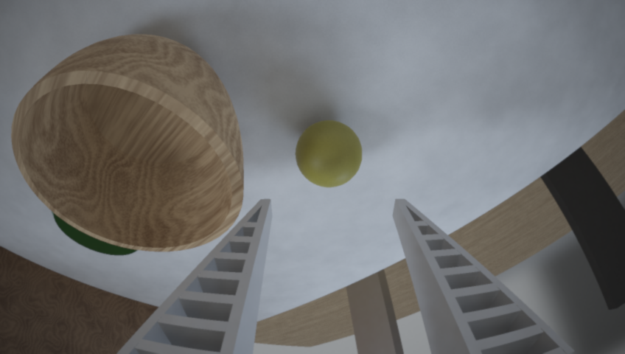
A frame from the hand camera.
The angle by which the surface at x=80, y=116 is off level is 68 deg.
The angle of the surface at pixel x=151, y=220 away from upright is 6 deg.
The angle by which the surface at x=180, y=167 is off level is 67 deg.
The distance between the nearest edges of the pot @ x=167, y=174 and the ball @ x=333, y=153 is 3.4 cm.
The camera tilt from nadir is 49 deg.
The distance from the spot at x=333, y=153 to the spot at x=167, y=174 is 10.9 cm.
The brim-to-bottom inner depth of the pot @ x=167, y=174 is 5.8 cm.
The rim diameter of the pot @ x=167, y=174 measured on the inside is 10.7 cm.
